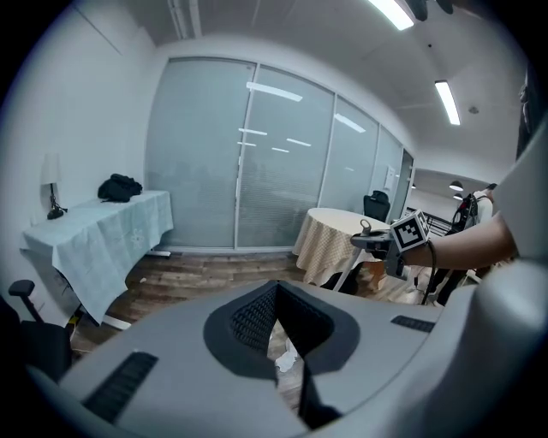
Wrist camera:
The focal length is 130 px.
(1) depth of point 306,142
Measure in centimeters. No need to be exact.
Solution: 143
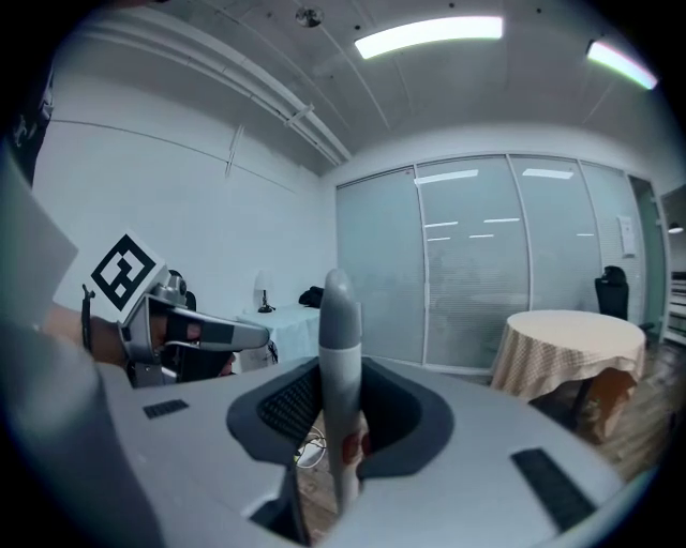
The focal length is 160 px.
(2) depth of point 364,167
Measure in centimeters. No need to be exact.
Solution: 188
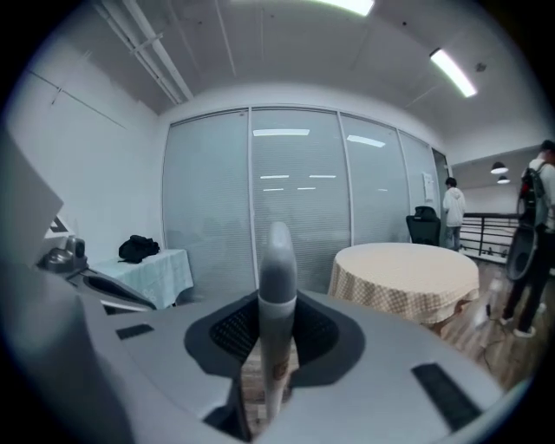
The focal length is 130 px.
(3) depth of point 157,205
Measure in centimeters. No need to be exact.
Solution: 118
